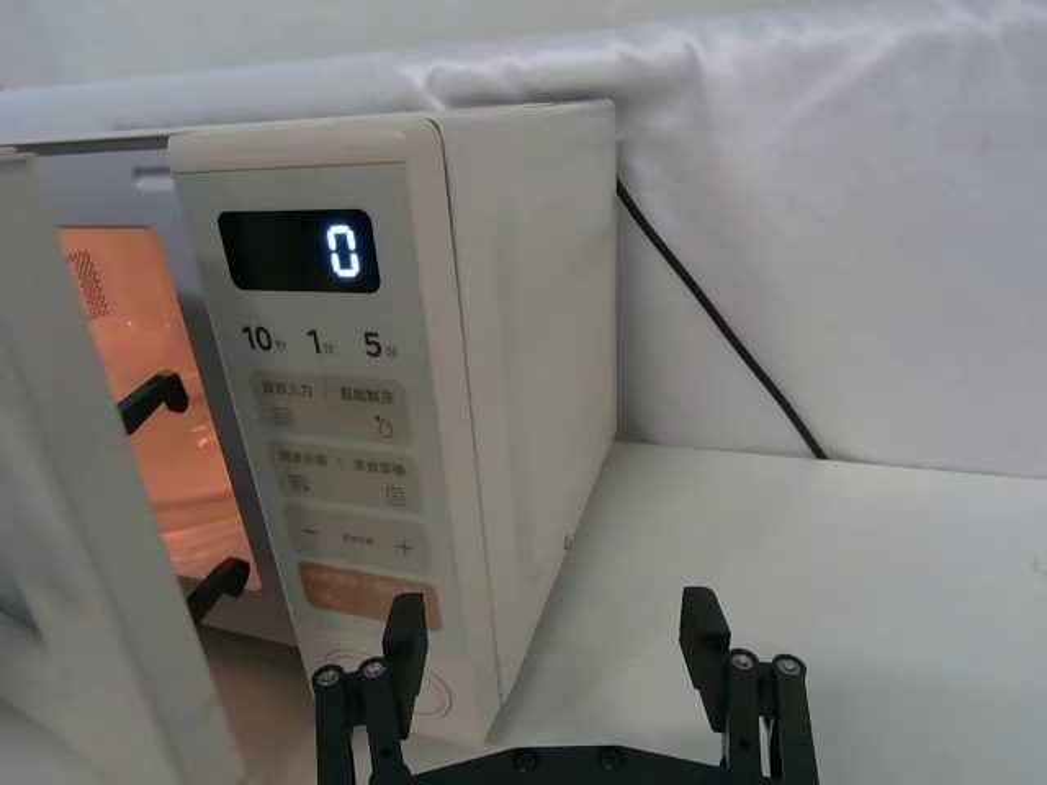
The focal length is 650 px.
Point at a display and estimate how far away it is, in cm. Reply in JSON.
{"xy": [303, 249], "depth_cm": 18.9}
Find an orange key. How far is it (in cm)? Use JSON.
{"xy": [368, 594], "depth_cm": 24.3}
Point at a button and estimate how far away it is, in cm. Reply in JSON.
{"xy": [434, 697], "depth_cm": 25.8}
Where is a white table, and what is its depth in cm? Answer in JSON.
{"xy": [851, 591], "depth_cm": 35.9}
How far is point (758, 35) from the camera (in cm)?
37.9
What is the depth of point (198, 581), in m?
0.321
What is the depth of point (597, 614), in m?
0.355
